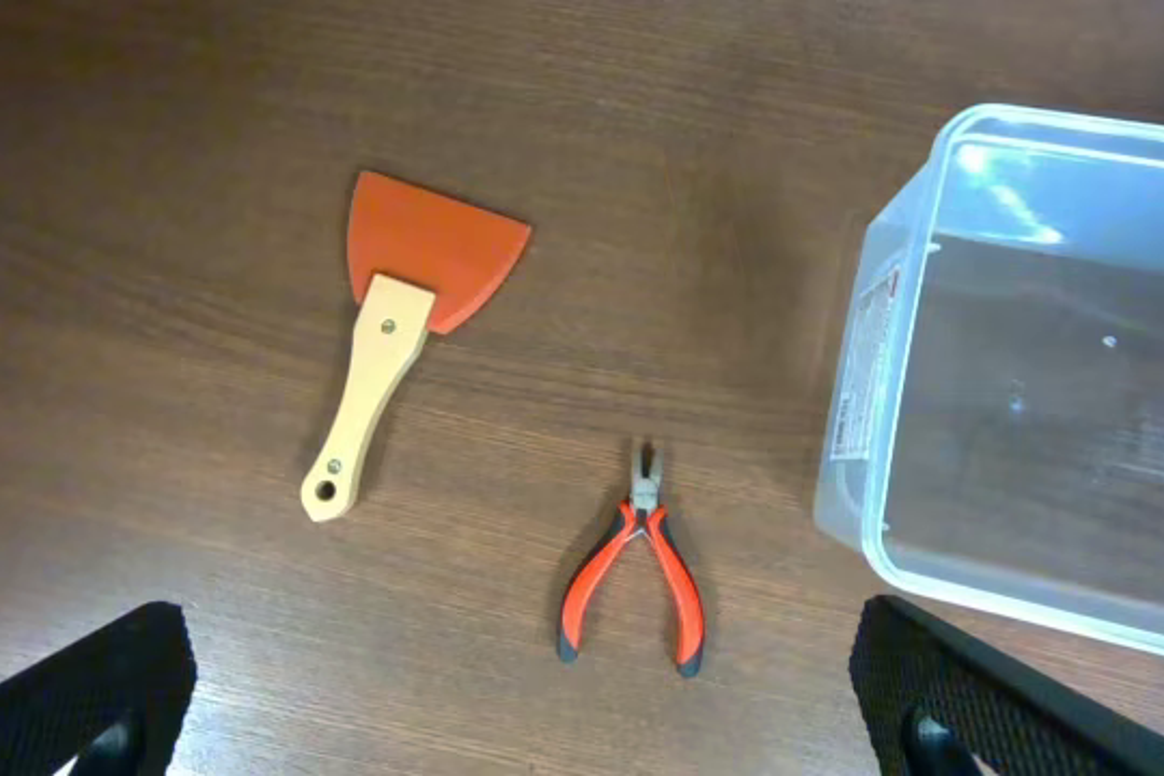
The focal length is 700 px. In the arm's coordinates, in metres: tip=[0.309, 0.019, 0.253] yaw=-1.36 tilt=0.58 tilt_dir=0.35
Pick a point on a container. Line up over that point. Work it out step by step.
Container: at (1016, 477)
Spot straight below the gripper: (570, 519)
Gap right in the picture ≈ 0.219 m
Gap up in the picture ≈ 0.024 m
Picture right, in the arm's axes = (cos(yaw), sin(yaw)) = (cos(-1.36), sin(-1.36)) = (0.209, -0.978)
Picture up, in the arm's axes = (-sin(yaw), cos(yaw)) = (0.978, 0.209)
Move = gap right × picture right + gap up × picture up = 0.219 × (0.209, -0.978) + 0.024 × (0.978, 0.209) = (0.069, -0.209) m
Goal = tip + move = (0.309, 0.019) + (0.069, -0.209) = (0.378, -0.190) m
Length of the move = √(0.069² + (-0.209)²) = 0.220 m
Lined up before moving (within 0.02 m)? 0.220 ≥ 0.02, so no
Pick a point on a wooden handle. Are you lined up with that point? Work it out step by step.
Wooden handle: at (389, 330)
Spot straight below the gripper: (570, 519)
Gap right in the picture ≈ -0.094 m
Gap up in the picture ≈ 0.096 m
Picture right, in the arm's axes = (cos(yaw), sin(yaw)) = (cos(-1.36), sin(-1.36)) = (0.209, -0.978)
Picture up, in the arm's axes = (-sin(yaw), cos(yaw)) = (0.978, 0.209)
Move = gap right × picture right + gap up × picture up = -0.094 × (0.209, -0.978) + 0.096 × (0.978, 0.209) = (0.074, 0.112) m
Goal = tip + move = (0.309, 0.019) + (0.074, 0.112) = (0.383, 0.131) m
Length of the move = √(0.074² + 0.112²) = 0.134 m
Lined up (within 0.02 m)? 0.134 ≥ 0.02, so no
